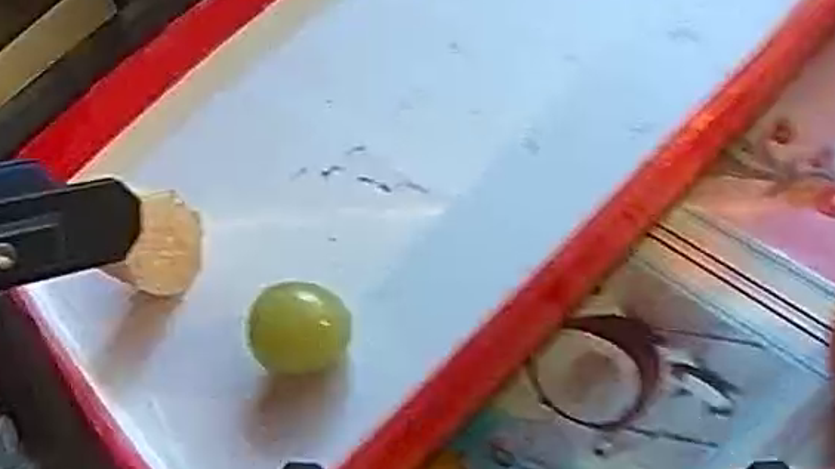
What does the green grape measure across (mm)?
25 millimeters.
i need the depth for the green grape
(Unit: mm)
212 millimeters.
